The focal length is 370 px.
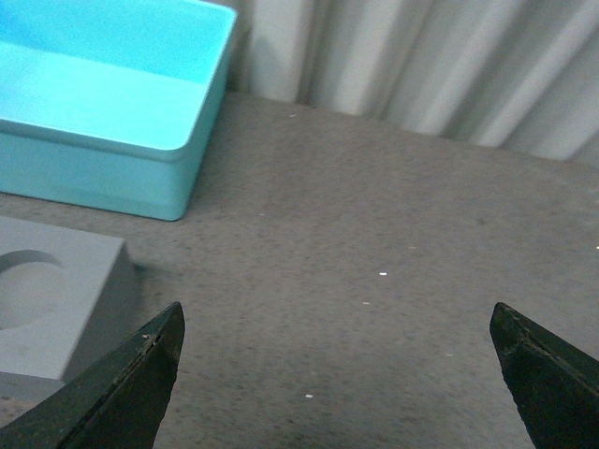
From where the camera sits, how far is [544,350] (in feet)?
0.26

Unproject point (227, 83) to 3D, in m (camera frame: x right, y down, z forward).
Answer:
(-0.098, -0.198, 0.504)

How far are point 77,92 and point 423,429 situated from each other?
0.49m

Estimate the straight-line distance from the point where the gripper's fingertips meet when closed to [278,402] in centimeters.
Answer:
20.7

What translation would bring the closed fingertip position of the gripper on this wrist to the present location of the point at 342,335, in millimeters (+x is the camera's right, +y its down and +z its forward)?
(28, 68, 218)

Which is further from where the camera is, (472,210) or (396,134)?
(396,134)

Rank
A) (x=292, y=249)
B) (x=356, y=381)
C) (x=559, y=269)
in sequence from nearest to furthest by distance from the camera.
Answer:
(x=356, y=381), (x=292, y=249), (x=559, y=269)

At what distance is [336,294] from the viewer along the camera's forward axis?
341 millimetres

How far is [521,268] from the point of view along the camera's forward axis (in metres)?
0.41

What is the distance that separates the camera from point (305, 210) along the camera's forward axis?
0.39m

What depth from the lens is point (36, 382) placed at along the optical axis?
19.5cm

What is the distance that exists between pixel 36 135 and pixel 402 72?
0.43 meters

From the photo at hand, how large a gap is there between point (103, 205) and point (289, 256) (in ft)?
0.57

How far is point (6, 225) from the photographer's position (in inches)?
9.06

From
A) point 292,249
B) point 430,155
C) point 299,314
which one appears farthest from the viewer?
point 430,155

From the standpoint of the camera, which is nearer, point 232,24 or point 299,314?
point 299,314

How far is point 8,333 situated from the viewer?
7.67 inches

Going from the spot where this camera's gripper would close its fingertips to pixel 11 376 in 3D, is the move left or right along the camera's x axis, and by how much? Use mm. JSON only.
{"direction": "left", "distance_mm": 157}

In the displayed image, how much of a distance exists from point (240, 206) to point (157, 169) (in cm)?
10.7

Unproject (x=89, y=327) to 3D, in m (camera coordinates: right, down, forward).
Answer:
(-0.121, 0.057, 0.212)

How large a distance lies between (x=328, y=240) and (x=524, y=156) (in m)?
0.37

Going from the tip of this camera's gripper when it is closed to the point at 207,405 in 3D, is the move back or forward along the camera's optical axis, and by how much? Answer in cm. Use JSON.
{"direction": "forward", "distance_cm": 16.5}

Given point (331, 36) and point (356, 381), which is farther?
point (331, 36)

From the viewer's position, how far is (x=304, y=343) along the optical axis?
30.7 cm

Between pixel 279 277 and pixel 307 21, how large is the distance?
0.30 metres

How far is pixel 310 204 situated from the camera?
39.9cm

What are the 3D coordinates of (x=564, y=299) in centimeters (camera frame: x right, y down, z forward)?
(28.5, 7.6, 39.7)
